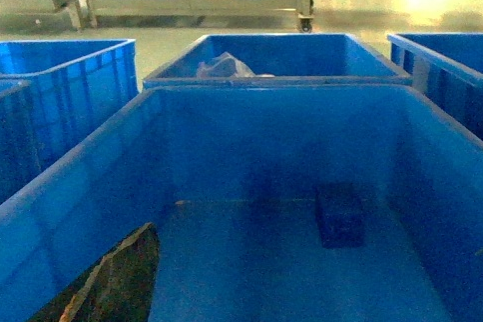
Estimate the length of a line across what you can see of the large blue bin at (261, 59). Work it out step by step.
Actual size ≈ 33.7 cm
Edges: (170, 61), (383, 57)
Apparent size = √((383 − 170)² + (61 − 57)²) = 213 px
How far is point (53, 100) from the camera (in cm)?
60.2
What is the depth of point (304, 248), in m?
0.451
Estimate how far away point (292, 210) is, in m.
0.515
